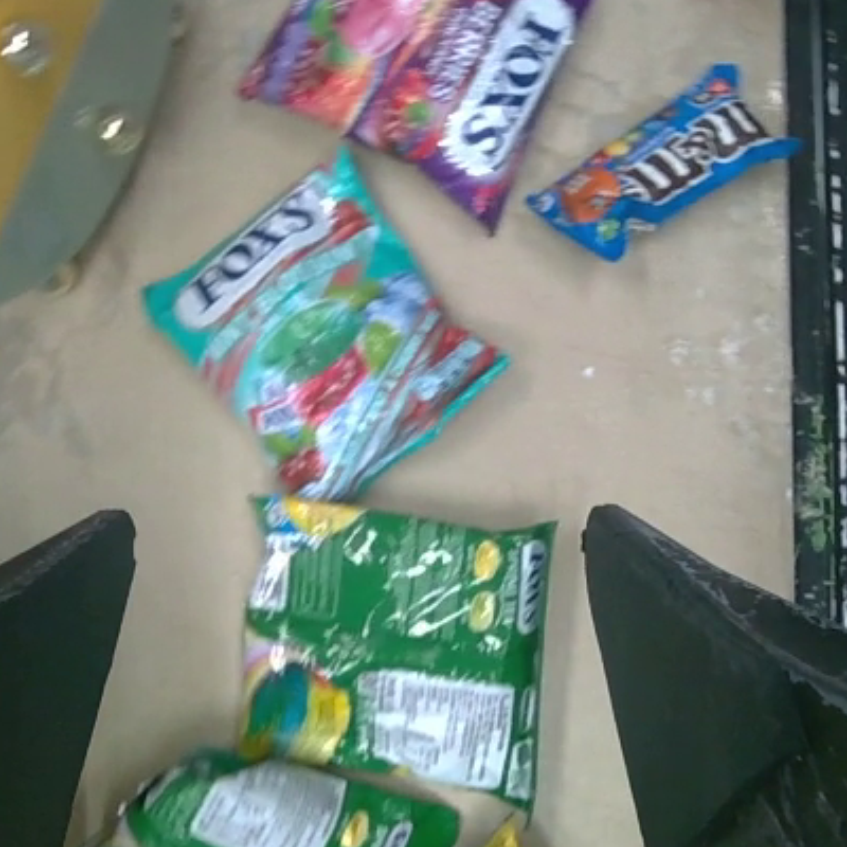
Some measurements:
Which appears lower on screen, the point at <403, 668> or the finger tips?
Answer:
the point at <403, 668>
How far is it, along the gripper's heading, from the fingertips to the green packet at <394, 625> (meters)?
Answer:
0.097 m
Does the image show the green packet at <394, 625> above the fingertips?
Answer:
no
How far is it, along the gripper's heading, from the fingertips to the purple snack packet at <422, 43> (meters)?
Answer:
0.317 m
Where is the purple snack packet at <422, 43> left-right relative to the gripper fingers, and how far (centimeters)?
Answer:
2.0 cm right
